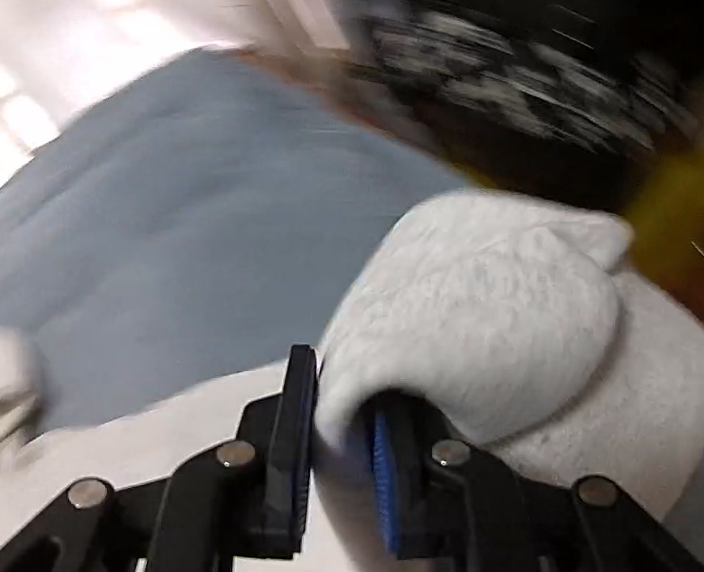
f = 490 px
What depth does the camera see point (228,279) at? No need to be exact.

41 cm

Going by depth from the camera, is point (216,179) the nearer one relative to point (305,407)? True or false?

false

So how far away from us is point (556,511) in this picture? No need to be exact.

7 cm

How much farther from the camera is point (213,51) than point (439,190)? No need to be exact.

47 cm

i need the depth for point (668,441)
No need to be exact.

12 cm

